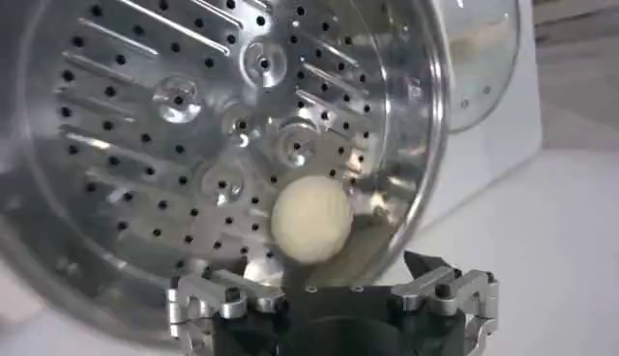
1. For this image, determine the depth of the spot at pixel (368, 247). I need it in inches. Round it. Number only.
11
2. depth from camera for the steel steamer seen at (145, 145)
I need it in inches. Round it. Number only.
9
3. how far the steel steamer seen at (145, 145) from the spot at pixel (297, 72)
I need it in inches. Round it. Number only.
5
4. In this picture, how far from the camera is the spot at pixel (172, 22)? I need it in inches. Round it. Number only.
9
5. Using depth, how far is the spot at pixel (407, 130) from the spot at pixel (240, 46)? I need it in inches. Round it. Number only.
6
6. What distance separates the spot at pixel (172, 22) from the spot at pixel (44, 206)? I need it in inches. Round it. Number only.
6
